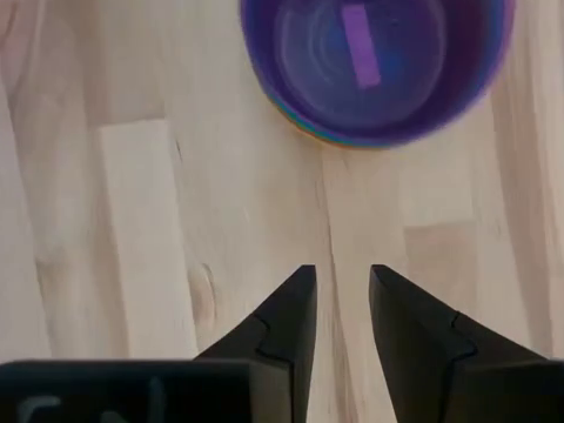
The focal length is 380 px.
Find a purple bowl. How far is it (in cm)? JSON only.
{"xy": [374, 66], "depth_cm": 20.7}
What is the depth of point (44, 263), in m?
0.233
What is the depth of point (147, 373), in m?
0.035
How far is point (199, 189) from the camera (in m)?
0.235
